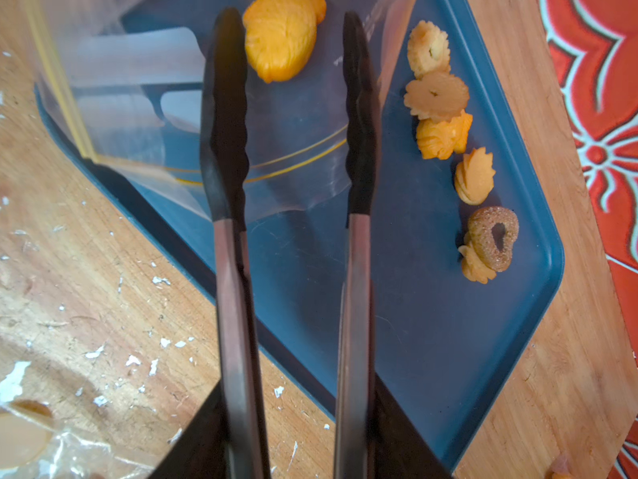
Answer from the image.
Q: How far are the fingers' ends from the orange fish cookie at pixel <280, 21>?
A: 0.158 metres.
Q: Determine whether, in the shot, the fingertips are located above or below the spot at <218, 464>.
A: Above.
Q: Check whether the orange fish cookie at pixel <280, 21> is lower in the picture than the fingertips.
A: No.
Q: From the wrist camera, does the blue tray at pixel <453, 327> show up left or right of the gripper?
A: Right.
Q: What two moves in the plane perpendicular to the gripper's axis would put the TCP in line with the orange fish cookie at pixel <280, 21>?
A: Left: 0.011 metres, up: 0.117 metres.
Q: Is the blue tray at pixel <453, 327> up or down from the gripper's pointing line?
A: Down.
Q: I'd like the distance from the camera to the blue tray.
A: 0.239 metres.
